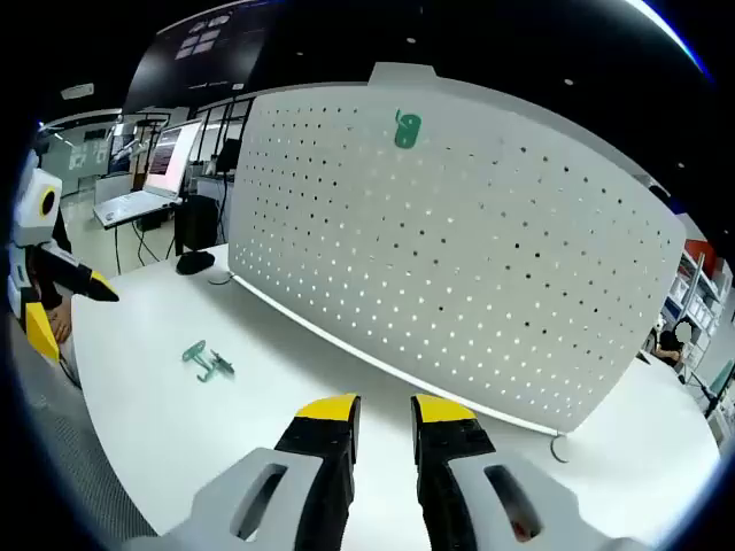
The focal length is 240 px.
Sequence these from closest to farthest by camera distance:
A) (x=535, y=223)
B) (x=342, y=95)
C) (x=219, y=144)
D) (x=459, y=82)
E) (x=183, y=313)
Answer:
(x=535, y=223) → (x=342, y=95) → (x=183, y=313) → (x=459, y=82) → (x=219, y=144)

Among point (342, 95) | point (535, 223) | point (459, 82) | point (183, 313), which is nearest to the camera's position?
point (535, 223)

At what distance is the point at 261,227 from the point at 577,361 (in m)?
0.513

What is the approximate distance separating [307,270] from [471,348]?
0.253m

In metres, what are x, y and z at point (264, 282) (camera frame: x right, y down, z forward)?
(-0.211, 0.002, 0.400)

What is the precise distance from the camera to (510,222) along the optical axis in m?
0.223

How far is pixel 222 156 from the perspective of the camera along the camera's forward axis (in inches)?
82.82

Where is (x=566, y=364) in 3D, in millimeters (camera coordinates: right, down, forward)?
(235, 105, 230)

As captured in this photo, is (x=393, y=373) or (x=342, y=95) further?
(x=393, y=373)

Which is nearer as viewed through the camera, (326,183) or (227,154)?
(326,183)

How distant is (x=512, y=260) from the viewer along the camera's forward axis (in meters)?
0.232

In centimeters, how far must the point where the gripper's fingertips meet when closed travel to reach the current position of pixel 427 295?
16.7

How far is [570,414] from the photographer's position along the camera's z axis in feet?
0.783

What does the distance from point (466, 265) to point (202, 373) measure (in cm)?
34.3

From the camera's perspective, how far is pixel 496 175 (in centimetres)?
21.4

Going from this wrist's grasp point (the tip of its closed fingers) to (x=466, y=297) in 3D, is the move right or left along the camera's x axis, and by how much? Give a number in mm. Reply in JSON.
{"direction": "right", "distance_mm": 85}

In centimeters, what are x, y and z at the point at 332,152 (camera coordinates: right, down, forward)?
(-6.5, -17.0, 28.0)

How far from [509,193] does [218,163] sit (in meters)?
3.114

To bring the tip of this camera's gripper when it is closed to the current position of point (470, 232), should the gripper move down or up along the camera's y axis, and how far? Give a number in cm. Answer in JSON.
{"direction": "up", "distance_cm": 10.8}

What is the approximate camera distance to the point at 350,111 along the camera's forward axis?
254mm

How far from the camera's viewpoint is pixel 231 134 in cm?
376.0

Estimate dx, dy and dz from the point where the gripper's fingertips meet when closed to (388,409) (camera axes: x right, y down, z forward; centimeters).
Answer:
(-0.3, 10.4, 14.7)

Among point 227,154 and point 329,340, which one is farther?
point 227,154

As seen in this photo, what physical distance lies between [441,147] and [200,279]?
48.8 centimetres

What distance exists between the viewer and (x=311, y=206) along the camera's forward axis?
0.315m

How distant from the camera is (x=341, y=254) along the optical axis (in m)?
0.316

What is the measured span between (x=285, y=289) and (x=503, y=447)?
40.9 centimetres
